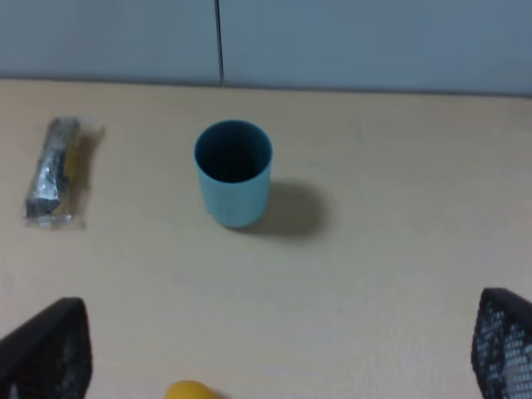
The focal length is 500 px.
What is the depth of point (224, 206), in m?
0.480
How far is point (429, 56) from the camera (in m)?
0.573
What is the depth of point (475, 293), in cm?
50.9
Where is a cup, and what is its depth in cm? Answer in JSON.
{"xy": [233, 151], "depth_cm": 50.8}
